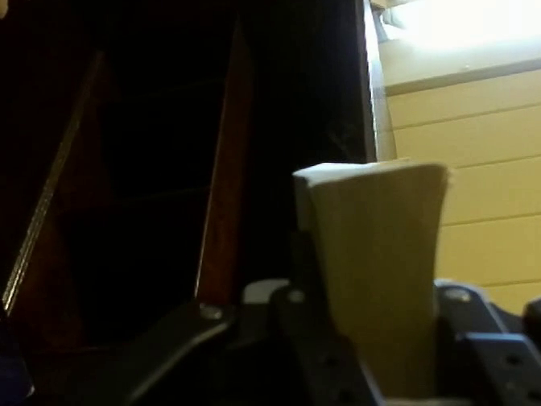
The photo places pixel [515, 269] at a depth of 644 millimetres.
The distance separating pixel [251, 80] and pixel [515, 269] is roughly 346 millimetres.
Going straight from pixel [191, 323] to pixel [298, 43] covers 485 millimetres.
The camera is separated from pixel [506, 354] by 101 millimetres.
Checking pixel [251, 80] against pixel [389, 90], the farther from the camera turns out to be pixel [389, 90].
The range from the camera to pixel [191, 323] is 115 millimetres.
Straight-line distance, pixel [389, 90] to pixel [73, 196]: 526 millimetres.
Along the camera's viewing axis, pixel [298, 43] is 565 millimetres out.
